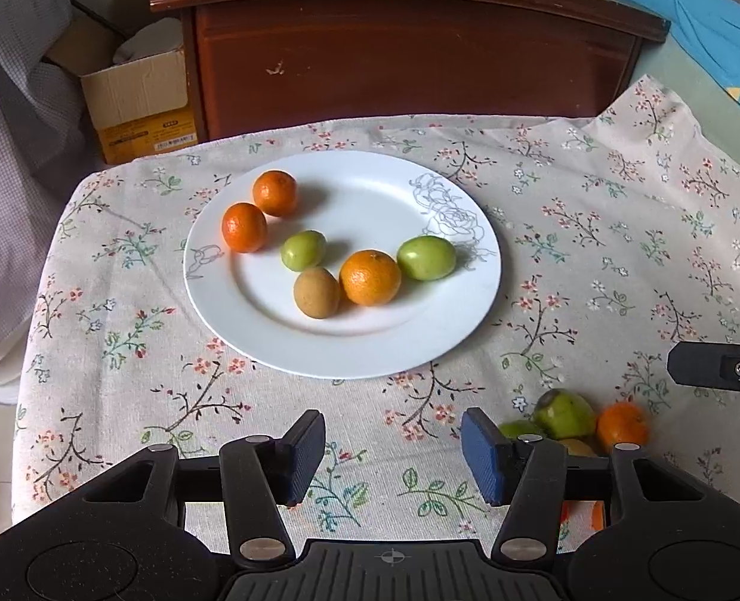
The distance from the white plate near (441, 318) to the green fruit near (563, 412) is 8.9 centimeters.
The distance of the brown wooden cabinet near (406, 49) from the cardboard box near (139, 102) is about 30.4 centimeters.
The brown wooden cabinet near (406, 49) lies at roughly 34.4 centimeters from the camera.
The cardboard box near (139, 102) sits 42.3 centimeters from the camera.
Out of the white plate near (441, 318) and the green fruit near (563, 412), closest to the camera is the green fruit.
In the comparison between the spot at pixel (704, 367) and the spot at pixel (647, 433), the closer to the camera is the spot at pixel (704, 367).
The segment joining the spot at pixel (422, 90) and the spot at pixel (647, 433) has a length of 34.2 centimeters.
